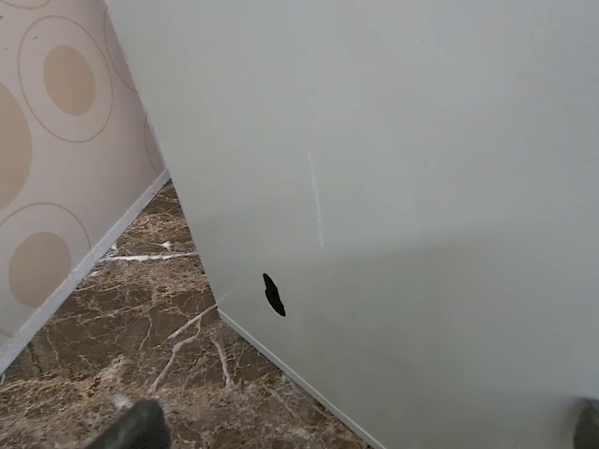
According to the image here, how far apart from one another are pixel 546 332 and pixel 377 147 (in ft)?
0.183

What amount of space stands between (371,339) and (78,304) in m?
0.250

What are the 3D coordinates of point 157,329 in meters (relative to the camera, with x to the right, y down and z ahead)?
(-0.088, 0.062, 0.295)

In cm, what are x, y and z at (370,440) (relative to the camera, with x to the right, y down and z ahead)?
(3.6, 9.6, 20.3)

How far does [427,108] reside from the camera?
81 mm

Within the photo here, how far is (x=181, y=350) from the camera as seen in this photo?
27.8 centimetres

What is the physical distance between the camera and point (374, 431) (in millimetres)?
194

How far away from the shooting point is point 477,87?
2.77 inches

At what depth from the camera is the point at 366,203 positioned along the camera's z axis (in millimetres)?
113

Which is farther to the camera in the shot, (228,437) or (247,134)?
(228,437)

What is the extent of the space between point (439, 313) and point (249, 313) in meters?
0.147

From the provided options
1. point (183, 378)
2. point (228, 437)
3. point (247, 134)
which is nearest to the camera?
point (247, 134)

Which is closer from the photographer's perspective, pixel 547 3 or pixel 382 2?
pixel 547 3

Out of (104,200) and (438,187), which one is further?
(104,200)

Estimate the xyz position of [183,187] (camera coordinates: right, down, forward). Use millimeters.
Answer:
(-55, -18, 217)

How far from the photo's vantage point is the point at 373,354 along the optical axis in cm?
15.6

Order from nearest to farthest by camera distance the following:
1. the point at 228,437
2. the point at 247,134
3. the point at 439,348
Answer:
the point at 439,348 → the point at 247,134 → the point at 228,437

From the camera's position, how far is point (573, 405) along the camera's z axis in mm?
91

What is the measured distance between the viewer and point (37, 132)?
0.382 m

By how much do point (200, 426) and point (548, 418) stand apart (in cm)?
18.4

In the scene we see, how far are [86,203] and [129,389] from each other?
0.227m

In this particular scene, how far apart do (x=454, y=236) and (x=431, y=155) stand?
2.0 centimetres

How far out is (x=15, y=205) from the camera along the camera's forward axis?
0.368 m
